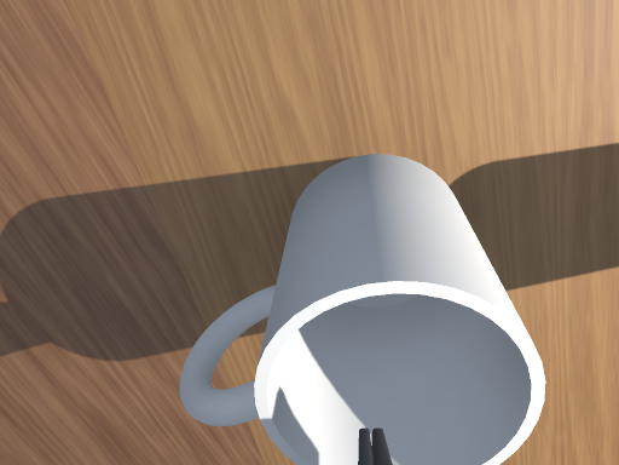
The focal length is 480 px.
How far are the gripper fingertips from the mug? Measure in centimeters. Leave out the unit. 6.4
What planar move lines the claw up with the spot at pixel <252, 109>, no forward motion? Measure in centimeters. Leave out the unit. Positive means right and down. (-3.5, -6.1)
What vertical jog, in the tool frame, puts the fingertips in line with the spot at pixel <618, 101>? Measure in centimeters. Leave out the unit. Positive means down. -6.5
Could you tell me how far to the left or right the spot at pixel <195, 440> is from the fingers? Measure in centimeters. Leave out the unit. Use signs: + is right. -7.3
tcp to the spot at pixel <195, 440> along the approach axis, how far
Measure in centimeters. Leave out the unit. 9.4
The spot at pixel <618, 101> — how far ahead of the fingertips along the approach axis? Measure in centimeters. Leave out the unit. 8.1
What's the depth of the spot at pixel <252, 109> in this frame? Measure in centimeters. Leave out the unit. 16.5
